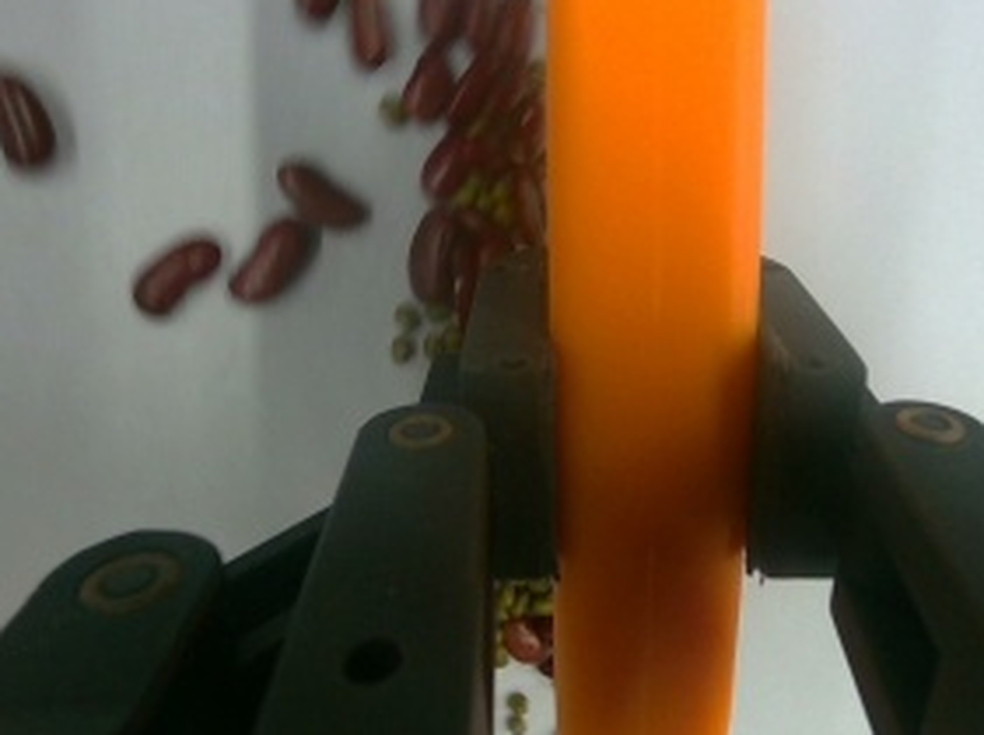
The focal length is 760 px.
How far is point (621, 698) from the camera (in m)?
0.07
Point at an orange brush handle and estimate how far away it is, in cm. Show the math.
Pixel: (656, 166)
Endpoints: (551, 322), (758, 322)
Apparent span = 758 - 551 = 207 px
Actual span ≈ 1.8 cm
Depth = focal length · actual span / apparent span = 760 · 1.8 / 207 = 6.6 cm
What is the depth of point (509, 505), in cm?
6.4
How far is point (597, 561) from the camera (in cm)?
6.9
